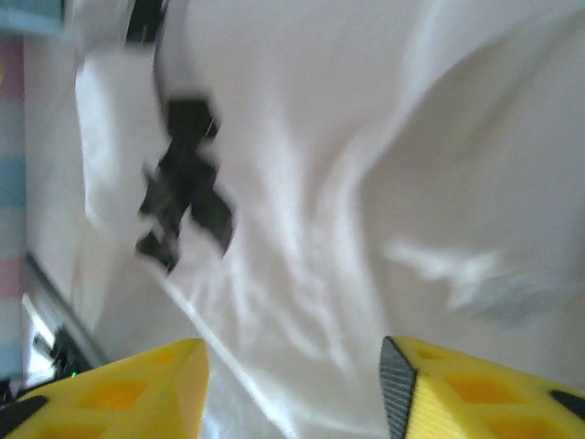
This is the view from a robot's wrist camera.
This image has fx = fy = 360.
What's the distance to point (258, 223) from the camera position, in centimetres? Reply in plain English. Its depth is about 19.7 cm.
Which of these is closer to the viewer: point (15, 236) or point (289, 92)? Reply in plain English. Point (289, 92) is closest.
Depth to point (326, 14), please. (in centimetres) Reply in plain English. Somewhere near 16.4 cm.
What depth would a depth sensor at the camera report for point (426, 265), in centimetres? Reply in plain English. Roughly 14.7 cm from the viewpoint.
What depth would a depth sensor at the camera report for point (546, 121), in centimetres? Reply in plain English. It's roughly 11.6 cm from the lens.
